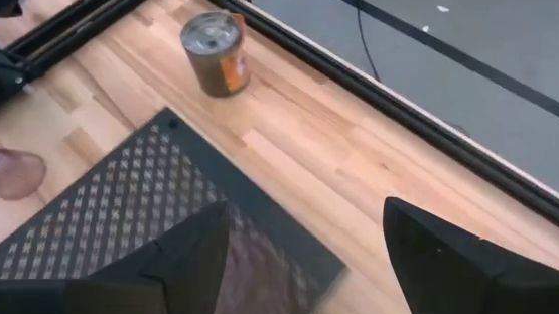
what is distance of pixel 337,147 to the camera approximately 43.0 centimetres
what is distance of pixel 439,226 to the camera approximately 8.1 centimetres
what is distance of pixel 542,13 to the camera approximately 167.2 centimetres
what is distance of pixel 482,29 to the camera approximately 164.4 centimetres
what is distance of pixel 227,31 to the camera approximately 41.2 centimetres
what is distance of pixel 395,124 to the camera approximately 44.0 centimetres
